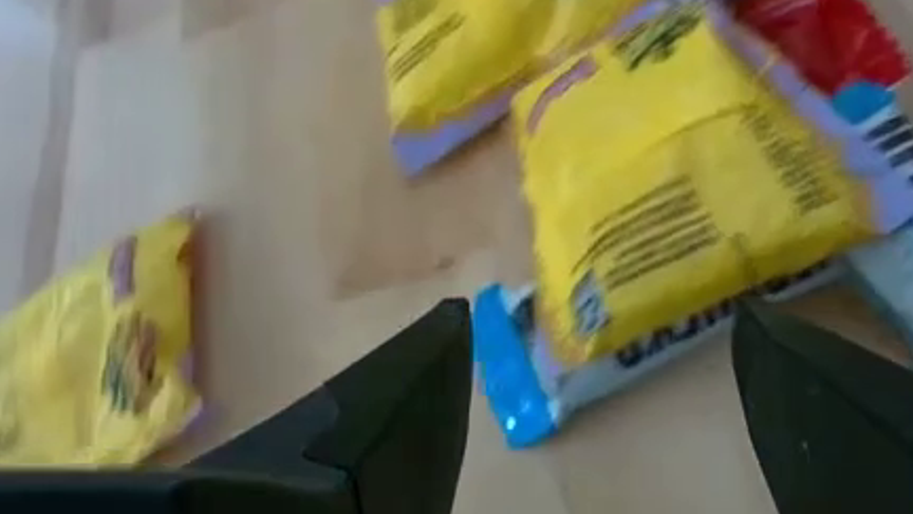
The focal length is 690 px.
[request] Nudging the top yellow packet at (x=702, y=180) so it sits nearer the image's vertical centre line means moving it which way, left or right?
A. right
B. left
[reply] B
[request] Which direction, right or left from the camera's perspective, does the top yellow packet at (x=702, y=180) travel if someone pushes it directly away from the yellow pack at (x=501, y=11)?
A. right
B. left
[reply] A
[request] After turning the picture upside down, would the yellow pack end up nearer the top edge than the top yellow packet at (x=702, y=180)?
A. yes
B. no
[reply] B
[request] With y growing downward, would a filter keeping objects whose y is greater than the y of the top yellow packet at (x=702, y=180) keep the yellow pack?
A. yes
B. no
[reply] B
